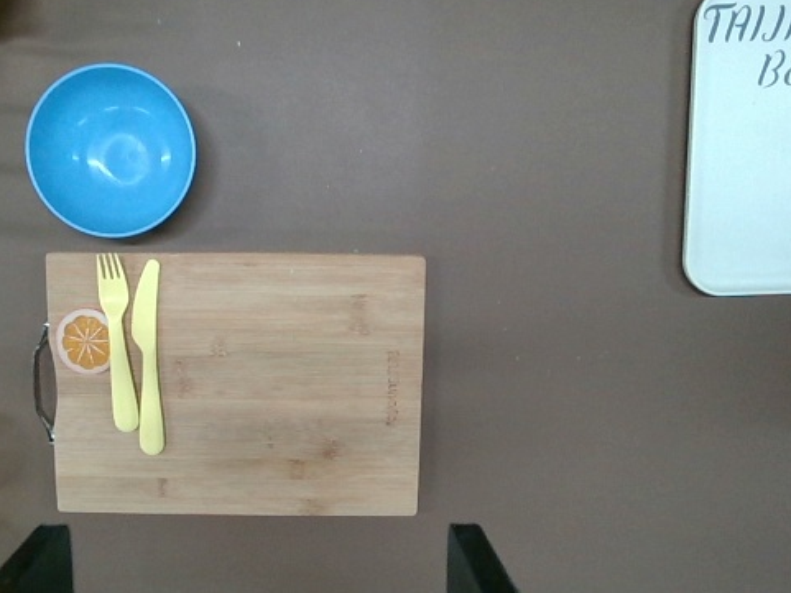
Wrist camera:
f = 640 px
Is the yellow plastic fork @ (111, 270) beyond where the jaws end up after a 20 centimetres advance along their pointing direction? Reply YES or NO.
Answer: YES
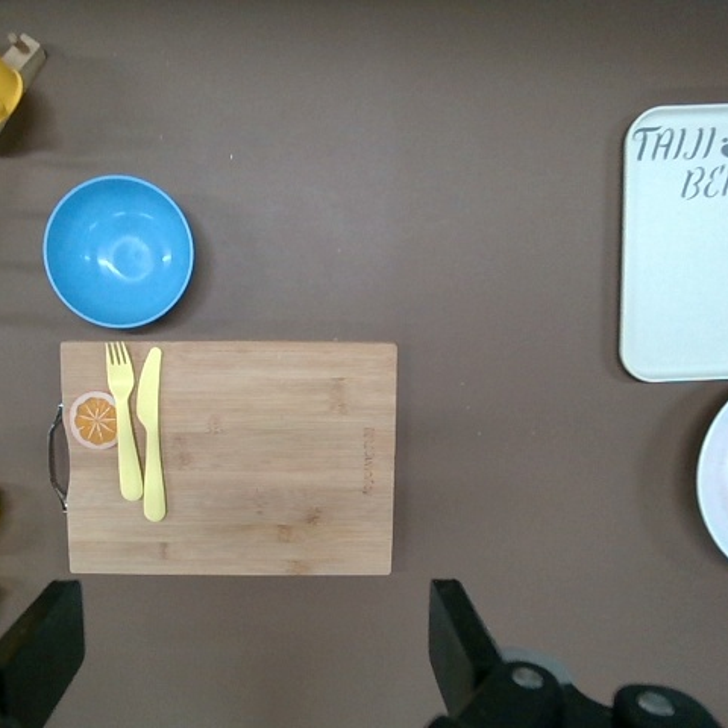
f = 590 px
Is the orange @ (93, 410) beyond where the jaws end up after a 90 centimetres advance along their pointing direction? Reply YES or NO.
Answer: NO
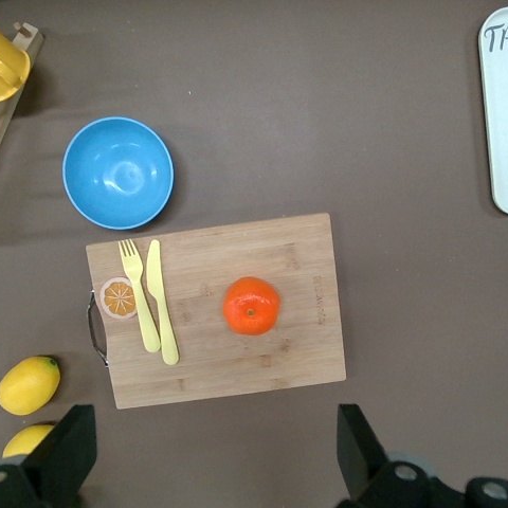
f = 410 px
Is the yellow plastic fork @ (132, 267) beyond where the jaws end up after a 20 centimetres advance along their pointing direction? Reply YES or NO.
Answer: YES
